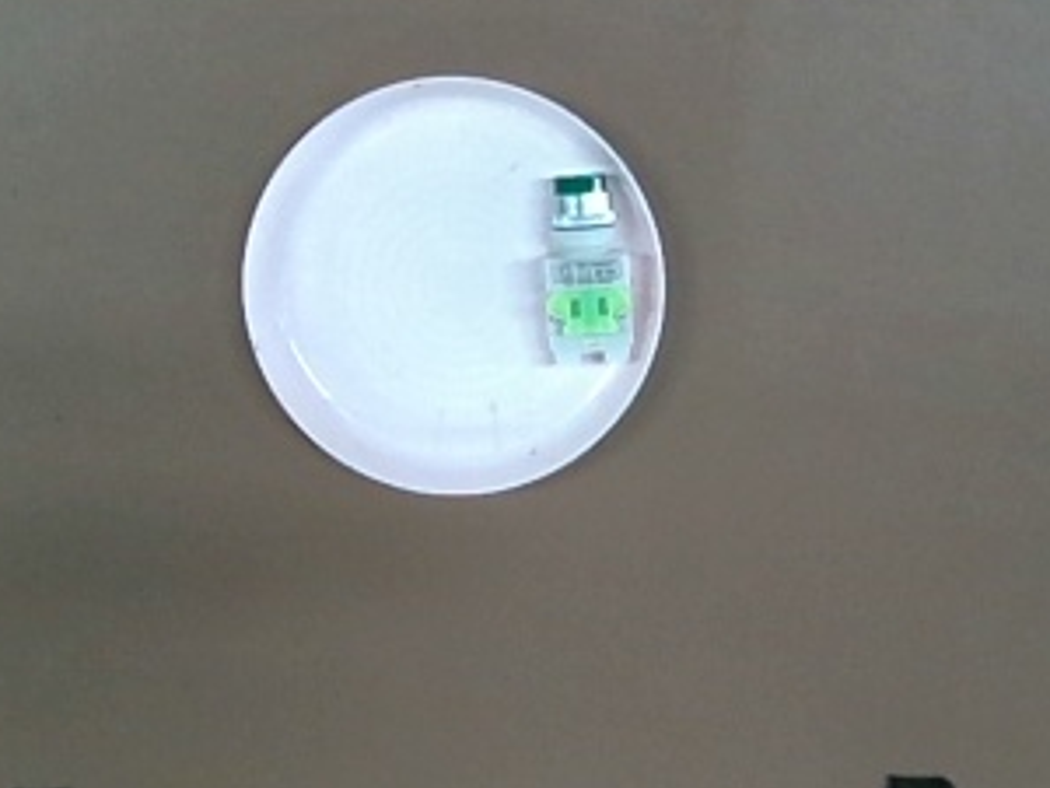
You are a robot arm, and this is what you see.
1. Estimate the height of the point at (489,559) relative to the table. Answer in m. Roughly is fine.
about 0.00 meters
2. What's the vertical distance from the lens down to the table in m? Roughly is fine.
about 0.60 meters
